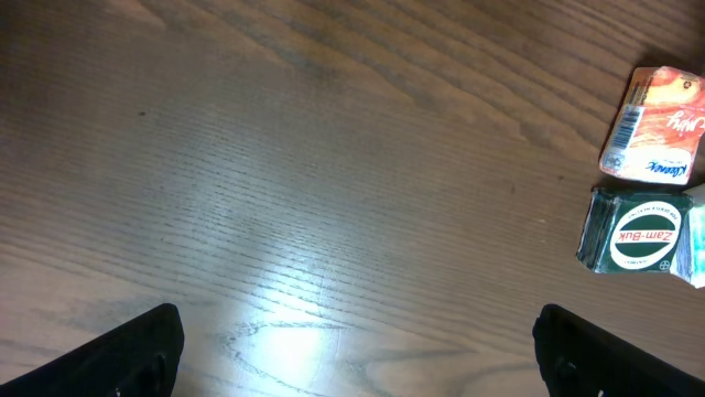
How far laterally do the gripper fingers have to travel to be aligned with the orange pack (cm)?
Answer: 20.1 right
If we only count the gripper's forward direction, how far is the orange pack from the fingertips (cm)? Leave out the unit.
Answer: 16.0
